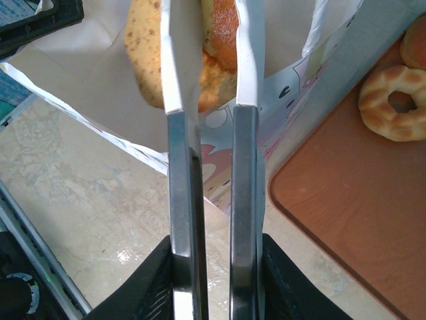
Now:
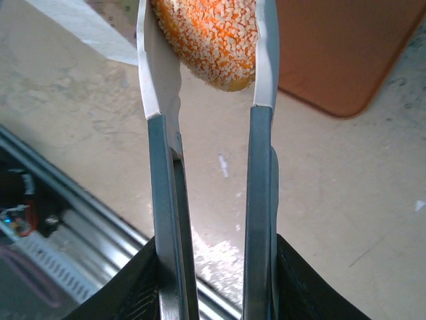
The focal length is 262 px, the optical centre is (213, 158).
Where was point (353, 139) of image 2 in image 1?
out of view
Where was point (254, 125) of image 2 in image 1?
moved
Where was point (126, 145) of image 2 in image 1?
hidden
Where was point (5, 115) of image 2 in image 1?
[28, 198]
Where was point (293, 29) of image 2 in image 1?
[383, 216]
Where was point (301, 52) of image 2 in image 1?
[389, 244]
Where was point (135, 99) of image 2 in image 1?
hidden
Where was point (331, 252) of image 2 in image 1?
out of view
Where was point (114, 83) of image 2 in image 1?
[168, 205]
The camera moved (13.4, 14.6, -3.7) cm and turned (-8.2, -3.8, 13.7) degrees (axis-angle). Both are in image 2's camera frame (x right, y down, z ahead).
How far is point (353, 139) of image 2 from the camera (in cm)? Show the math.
Match in image 1: out of view, so can't triangulate
Estimated depth ≈ 32.8 cm
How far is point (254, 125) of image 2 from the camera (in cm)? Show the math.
Match in image 1: it moved, so can't triangulate
Estimated depth ≈ 8.8 cm
